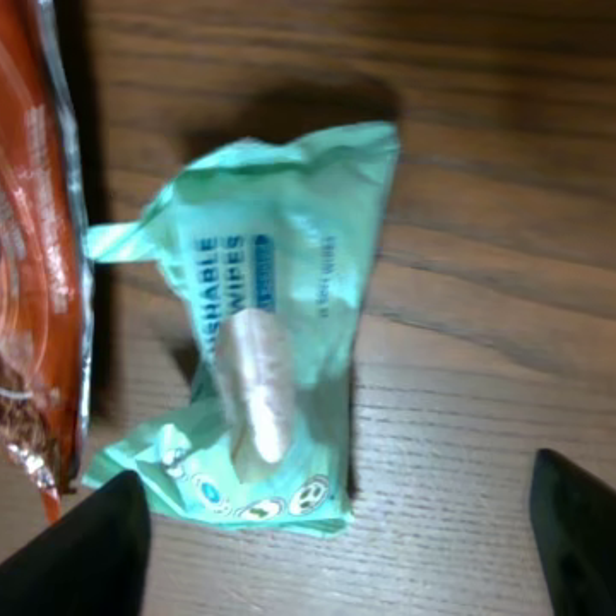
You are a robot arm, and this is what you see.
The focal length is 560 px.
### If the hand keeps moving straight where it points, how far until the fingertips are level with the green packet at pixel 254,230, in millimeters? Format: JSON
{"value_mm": 53}

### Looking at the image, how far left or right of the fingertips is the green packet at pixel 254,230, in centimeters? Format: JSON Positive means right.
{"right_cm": -1.6}

